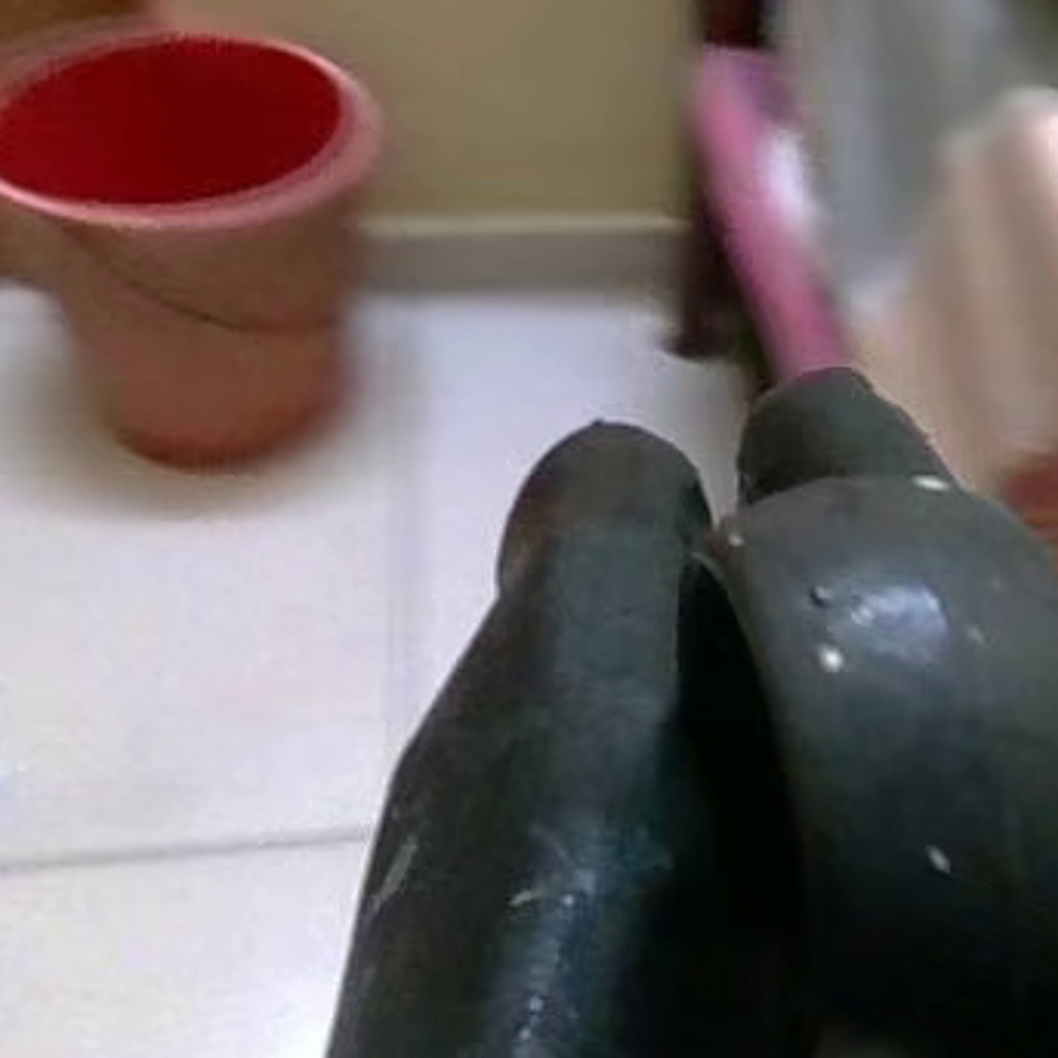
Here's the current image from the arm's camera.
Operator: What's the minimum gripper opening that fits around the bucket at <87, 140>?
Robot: roughly 271 mm
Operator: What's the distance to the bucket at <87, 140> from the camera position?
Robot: Its depth is about 1023 mm.
